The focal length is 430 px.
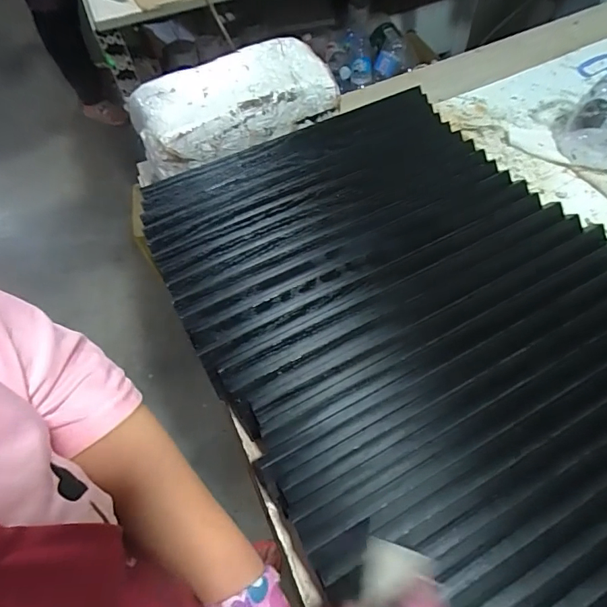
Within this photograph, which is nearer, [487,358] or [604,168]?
[487,358]

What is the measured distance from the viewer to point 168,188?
51.0 centimetres

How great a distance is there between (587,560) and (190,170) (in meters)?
0.52

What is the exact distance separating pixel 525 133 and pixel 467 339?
0.37 meters

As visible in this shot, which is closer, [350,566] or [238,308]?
[350,566]

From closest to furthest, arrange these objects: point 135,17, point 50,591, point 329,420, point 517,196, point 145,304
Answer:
1. point 50,591
2. point 329,420
3. point 517,196
4. point 135,17
5. point 145,304

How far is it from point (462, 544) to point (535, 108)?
58.7cm

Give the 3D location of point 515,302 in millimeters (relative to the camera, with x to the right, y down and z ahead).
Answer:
(197, -1, 400)

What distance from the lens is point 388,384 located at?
1.217ft

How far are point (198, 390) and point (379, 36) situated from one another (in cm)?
132.4

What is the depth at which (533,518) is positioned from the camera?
31.3 centimetres

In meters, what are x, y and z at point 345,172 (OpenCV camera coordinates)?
(0.049, -0.155, 0.502)

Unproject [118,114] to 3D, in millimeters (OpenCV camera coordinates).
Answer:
(-1103, -1131, 2540)

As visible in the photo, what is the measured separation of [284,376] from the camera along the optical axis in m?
0.38

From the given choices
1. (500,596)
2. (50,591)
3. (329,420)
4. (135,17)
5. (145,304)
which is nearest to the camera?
(50,591)

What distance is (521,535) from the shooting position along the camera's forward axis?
0.31 m

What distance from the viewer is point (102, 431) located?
29.2 cm

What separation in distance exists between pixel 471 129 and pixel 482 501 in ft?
1.60

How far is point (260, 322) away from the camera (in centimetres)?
40.8

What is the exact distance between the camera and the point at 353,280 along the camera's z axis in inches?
16.86

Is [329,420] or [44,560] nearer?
[44,560]

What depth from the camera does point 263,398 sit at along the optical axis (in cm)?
37.4

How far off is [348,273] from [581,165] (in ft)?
1.13
